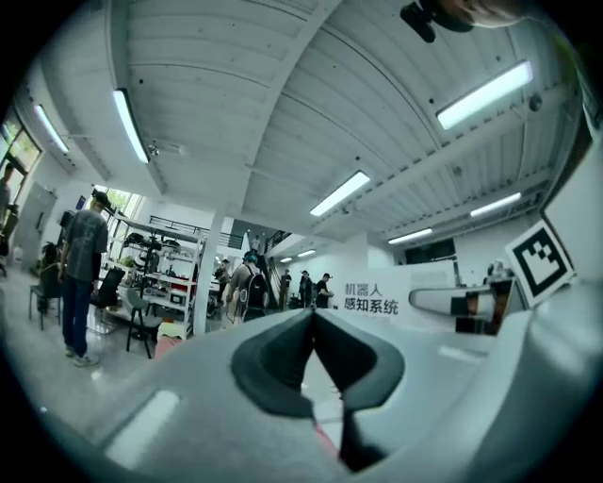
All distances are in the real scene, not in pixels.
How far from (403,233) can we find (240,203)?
436.5 cm

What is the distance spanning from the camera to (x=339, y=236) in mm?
4426

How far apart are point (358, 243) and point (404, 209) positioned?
157.5 centimetres

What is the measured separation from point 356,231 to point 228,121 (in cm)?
391.8

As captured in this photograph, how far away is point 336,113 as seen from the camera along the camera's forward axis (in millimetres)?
1285

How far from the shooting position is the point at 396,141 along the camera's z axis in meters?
1.501

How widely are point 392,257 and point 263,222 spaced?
13.857 feet

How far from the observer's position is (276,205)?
3155mm

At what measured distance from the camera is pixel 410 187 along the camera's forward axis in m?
2.269

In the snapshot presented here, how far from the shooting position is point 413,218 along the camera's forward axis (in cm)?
327.4

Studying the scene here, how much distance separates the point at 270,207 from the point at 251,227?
2.821 metres

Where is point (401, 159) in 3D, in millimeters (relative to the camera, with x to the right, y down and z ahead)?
(1458, -1216, 1756)

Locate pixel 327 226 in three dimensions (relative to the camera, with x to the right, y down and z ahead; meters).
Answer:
(0.555, -0.334, 3.604)

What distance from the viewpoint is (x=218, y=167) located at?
2064 millimetres

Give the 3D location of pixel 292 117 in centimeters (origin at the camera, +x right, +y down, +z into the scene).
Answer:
(-15.4, -143.4, 136.1)

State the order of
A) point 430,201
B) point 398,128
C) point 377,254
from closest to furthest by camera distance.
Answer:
point 398,128, point 430,201, point 377,254

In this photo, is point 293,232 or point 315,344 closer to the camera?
point 315,344

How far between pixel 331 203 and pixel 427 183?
192.5cm

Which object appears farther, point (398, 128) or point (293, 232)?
point (293, 232)

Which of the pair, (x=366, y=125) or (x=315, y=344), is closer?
(x=315, y=344)

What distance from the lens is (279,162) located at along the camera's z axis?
203.5 cm

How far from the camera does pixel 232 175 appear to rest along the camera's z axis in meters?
2.270

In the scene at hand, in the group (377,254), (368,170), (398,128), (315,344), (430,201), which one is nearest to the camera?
(315,344)
